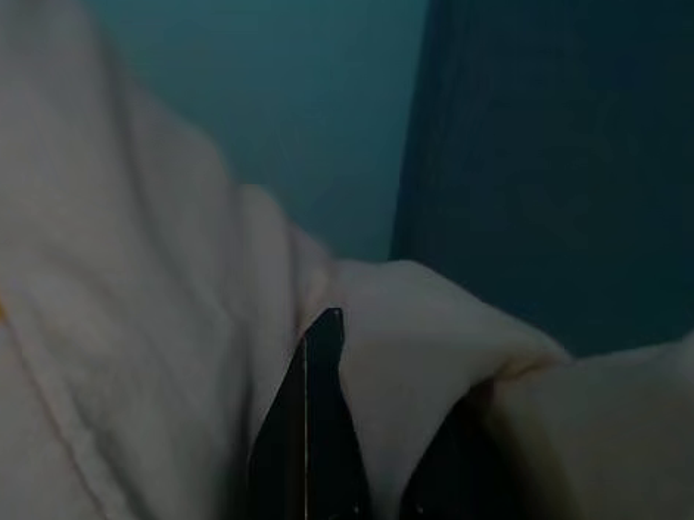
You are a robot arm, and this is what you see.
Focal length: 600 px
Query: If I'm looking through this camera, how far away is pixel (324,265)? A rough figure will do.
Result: Depth: 10 cm.
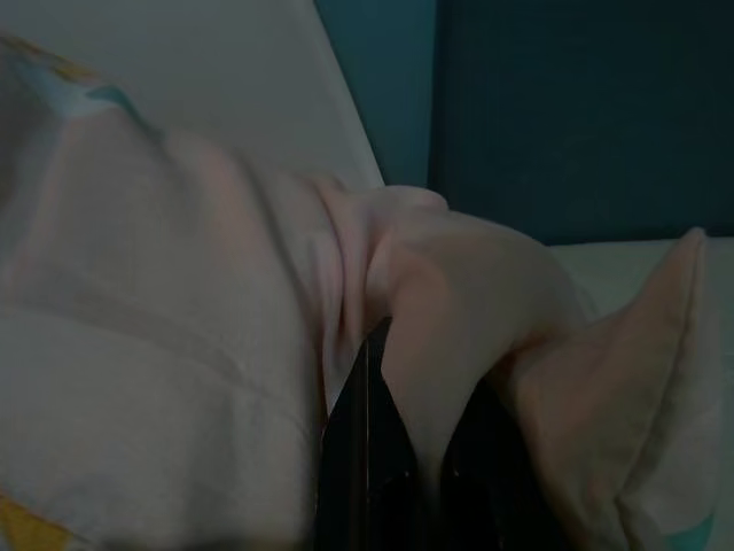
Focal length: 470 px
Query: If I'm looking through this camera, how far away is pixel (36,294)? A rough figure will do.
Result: Depth: 9 cm.
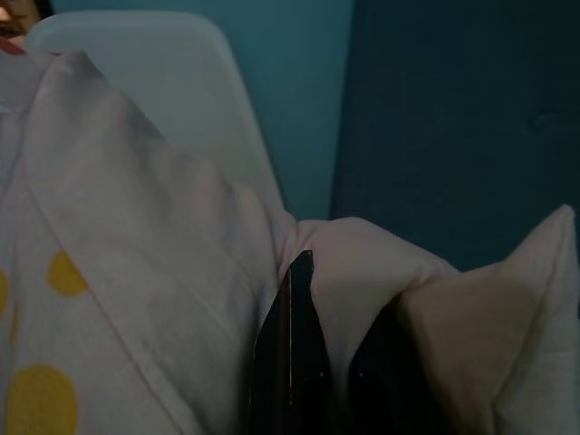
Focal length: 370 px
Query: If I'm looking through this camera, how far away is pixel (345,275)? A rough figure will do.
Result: Depth: 7 cm.
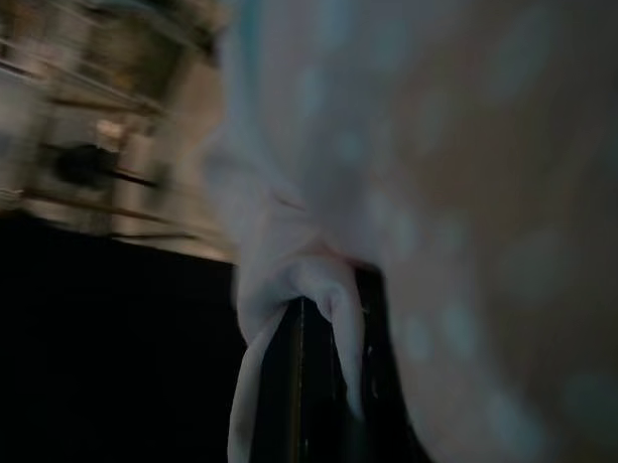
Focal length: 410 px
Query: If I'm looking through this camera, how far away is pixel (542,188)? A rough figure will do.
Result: Depth: 9 cm.
